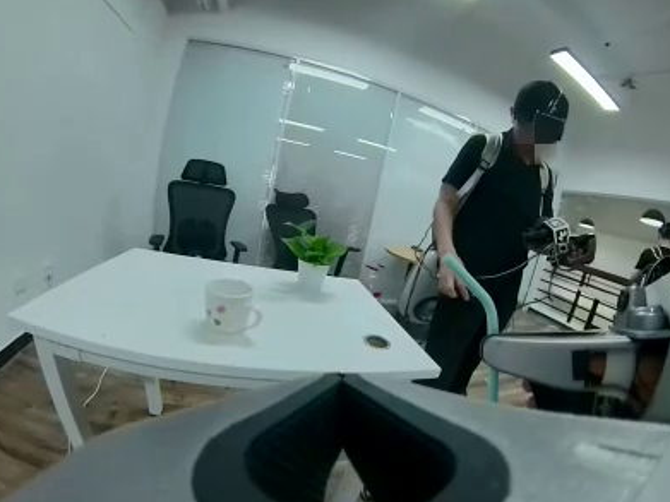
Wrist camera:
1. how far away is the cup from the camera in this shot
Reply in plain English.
In this image, the depth of the cup is roughly 457 mm.
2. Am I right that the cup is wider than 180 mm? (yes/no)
no
